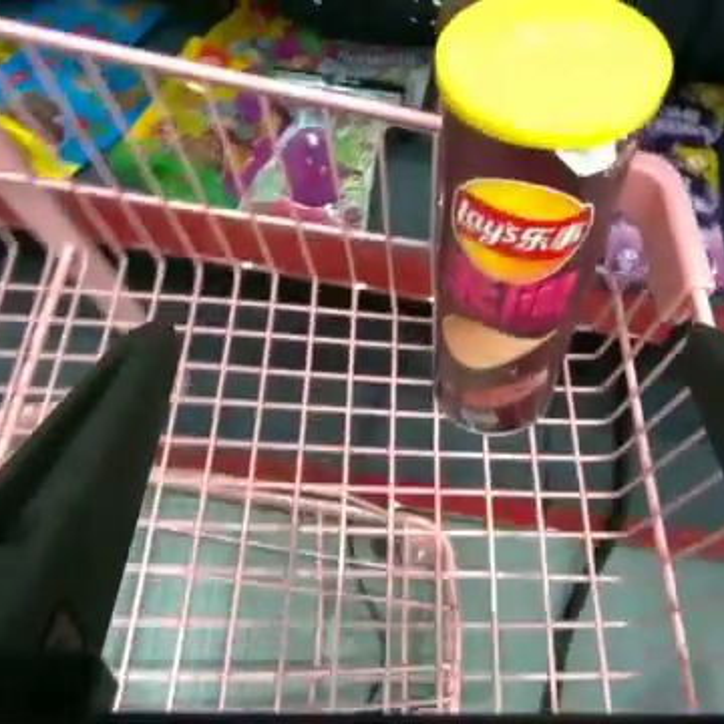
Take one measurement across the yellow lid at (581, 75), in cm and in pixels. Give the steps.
Actual size ≈ 7.1 cm
Opposite edges: (437, 75), (670, 75)
Size in the image = 670 - 437 = 233 px
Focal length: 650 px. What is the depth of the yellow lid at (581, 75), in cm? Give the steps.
Depth = focal length * actual size / size in the image = 650 * 7.1 / 233 = 19.8 cm
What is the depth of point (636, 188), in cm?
30.5
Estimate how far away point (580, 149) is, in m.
0.195
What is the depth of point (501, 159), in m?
0.203
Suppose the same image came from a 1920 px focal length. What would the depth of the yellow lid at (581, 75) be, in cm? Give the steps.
Depth = focal length * actual size / size in the image = 1920 * 7.1 / 233 = 58.5 cm
